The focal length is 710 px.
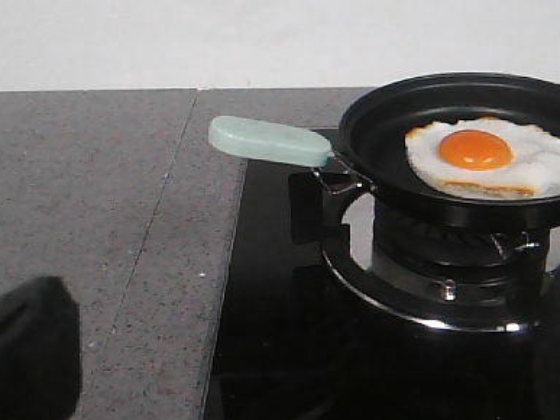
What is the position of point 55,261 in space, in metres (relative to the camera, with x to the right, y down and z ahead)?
(-0.144, 0.033, 0.475)

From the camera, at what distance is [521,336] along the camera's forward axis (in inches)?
15.12

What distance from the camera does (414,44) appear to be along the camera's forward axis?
675 mm

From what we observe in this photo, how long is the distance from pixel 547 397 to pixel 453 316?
11.48 inches

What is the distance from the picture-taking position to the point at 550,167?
0.389 meters

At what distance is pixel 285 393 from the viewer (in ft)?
1.189

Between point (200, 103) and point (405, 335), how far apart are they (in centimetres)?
36.7

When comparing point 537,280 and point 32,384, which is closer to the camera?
point 32,384

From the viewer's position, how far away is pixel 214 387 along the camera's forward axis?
370 millimetres

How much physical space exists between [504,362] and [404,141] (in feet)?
0.503

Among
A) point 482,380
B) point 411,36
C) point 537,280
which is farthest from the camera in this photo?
point 411,36

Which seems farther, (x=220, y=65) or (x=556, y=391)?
(x=220, y=65)

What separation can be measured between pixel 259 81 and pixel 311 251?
289 mm

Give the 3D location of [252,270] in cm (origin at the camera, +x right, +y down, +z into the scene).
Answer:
(-1.7, 3.8, 45.0)

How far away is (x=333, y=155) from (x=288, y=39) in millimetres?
328

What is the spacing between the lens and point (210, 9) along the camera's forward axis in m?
0.667

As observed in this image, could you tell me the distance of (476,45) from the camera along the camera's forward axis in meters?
0.672

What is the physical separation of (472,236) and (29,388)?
34.3 centimetres

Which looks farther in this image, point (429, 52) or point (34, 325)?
point (429, 52)

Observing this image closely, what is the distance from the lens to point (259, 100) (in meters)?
0.684

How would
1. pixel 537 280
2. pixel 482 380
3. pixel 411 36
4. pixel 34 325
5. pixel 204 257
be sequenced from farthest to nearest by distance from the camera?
pixel 411 36 > pixel 204 257 > pixel 537 280 > pixel 482 380 > pixel 34 325

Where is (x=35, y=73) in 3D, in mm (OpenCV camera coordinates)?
(-238, -134, 710)

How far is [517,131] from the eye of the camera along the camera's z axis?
1.425 ft
